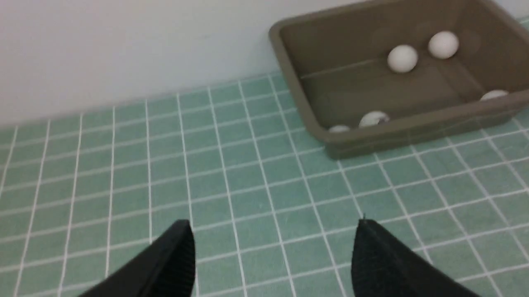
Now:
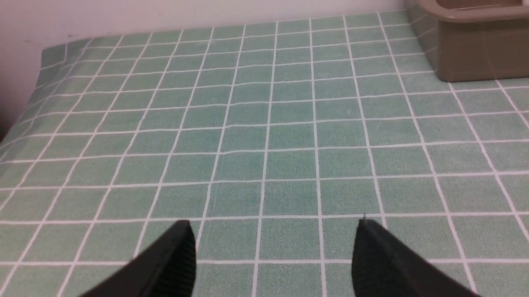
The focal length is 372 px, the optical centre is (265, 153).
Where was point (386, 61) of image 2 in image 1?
[284, 139]
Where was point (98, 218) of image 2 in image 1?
out of view
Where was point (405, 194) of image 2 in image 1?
[315, 293]
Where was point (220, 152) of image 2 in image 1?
hidden
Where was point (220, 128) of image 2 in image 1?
hidden
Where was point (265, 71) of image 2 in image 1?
[178, 162]
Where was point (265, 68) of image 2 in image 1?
[177, 157]
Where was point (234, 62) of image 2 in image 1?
[146, 151]
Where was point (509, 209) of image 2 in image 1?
hidden
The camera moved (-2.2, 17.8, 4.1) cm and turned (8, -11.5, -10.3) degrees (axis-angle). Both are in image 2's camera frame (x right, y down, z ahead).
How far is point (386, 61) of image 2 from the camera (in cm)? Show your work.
Match in image 1: (284, 139)
Lens distortion: small
Corrected for the turn = (284, 139) rotated by (-8, 11.5, 10.3) degrees = (358, 202)
Parallax in y = 202 − 61 = 141 px
Pixels from centre = 202 − 153 = 49 px
Depth = (focal length × move down − pixels from centre × move ahead) ÷ parallax = (372 × 17.8 − 49 × 4.1) ÷ 141 = (6621.6 − 200.9) ÷ 141 = 6420.7 ÷ 141 = 45.5 cm
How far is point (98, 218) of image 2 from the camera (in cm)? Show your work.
Match in image 1: out of view, so can't triangulate
Estimated depth ≈ 34.1 cm
